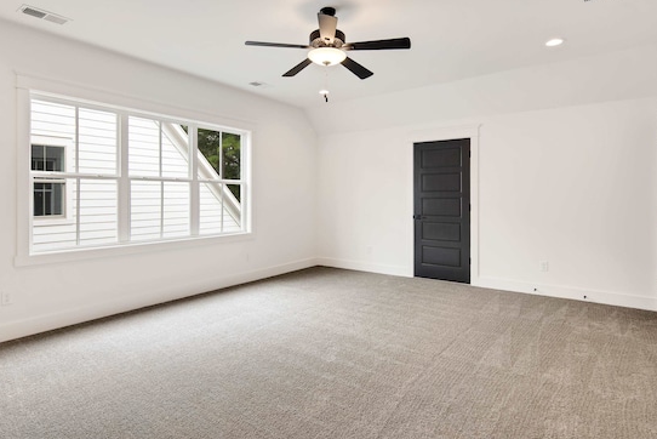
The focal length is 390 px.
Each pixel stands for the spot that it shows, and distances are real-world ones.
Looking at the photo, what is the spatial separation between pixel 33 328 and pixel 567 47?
6052 mm

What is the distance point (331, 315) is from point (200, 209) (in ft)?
8.04

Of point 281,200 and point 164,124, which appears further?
point 281,200

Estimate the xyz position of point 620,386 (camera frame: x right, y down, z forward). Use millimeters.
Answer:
(2011, 1150, 2770)

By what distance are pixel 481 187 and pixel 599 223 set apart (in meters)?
1.47

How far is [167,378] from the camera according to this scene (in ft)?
9.21

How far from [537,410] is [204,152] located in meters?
4.81

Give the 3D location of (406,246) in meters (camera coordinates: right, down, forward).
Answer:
(1.27, 0.44, 6.42)

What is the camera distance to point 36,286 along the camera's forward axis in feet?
12.0

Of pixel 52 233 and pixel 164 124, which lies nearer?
pixel 52 233

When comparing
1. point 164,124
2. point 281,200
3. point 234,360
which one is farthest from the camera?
point 281,200

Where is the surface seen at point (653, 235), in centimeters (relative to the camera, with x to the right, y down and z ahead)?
(375, 19, 461)

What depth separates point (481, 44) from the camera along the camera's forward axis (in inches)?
157

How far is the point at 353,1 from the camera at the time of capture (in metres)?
3.10

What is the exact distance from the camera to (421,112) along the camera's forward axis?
5970mm

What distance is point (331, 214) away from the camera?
7231 millimetres

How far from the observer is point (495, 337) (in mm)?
3689

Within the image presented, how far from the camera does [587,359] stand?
10.6ft

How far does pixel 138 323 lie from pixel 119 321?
0.73ft

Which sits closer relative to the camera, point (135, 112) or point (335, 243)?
point (135, 112)

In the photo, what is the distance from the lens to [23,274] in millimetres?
3579

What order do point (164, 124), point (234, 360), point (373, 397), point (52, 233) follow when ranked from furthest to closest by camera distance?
point (164, 124), point (52, 233), point (234, 360), point (373, 397)

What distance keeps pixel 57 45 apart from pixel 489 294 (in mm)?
5754
